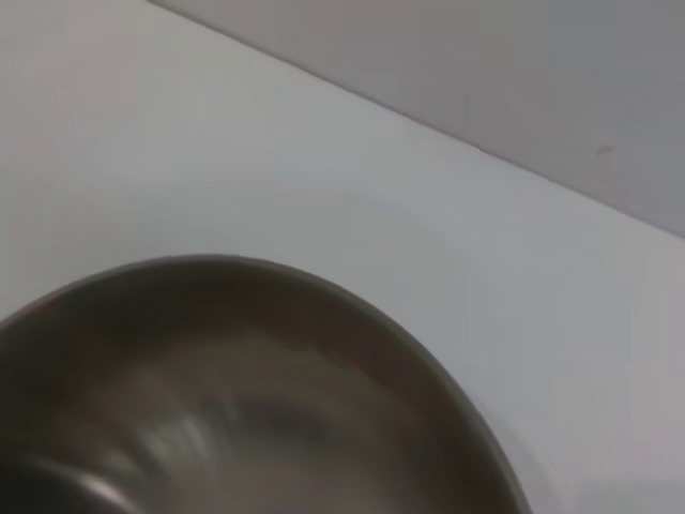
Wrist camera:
(1) At what distance from the camera does the point at [72, 216] appear in cm? A rough figure will do. Write numbers in words.
Solution: Thirty-eight centimetres.
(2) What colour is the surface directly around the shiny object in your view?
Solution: White or light grey
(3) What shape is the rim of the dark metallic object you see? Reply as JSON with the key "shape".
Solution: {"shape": "round"}
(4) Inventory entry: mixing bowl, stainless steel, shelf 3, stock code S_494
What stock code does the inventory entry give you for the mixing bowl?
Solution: The stock code for the mixing bowl is S_494.
(5) Depth to the point at [367, 269], please. I need it in cm. A rough figure will do. Write numbers in words.
Solution: Thirty-seven centimetres.
(6) Depth estimate for the point at [466, 74], please. I need it in cm. A rough figure will do. Write numbers in words.
Solution: Thirty-nine centimetres.
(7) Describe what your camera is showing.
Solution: A shiny, dark metallic bowl, partly cut off by the edge of the picture, sits on a plain white surface next to a grey area.
(8) What distance is the table @ [161, 129] from the camera at in cm? A rough figure will do. Write numbers in words.
Solution: Forty-three centimetres.
